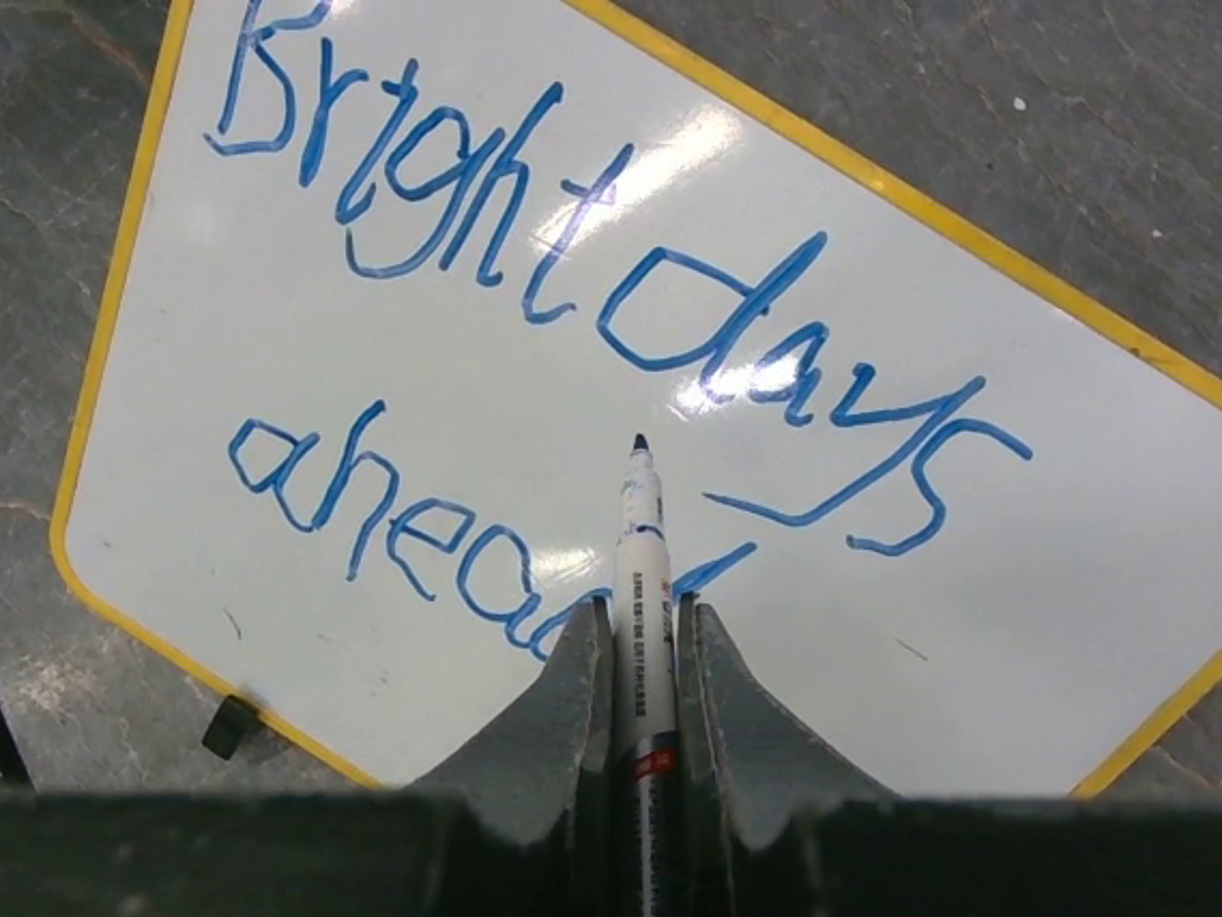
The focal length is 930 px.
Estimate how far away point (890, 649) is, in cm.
27.7
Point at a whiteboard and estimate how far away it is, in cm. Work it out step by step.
Position in the image: (499, 252)
Edges: (134, 175), (1110, 776)
Size in pixels = √((1110 − 134)² + (776 − 175)²) = 1146 px
True size ≈ 34.7 cm
Distance = focal length × true size ÷ size in pixels = 930 × 34.7 ÷ 1146 = 28.2 cm
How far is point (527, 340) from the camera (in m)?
0.271
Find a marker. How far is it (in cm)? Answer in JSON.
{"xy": [645, 707], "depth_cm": 9.5}
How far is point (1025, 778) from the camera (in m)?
0.281
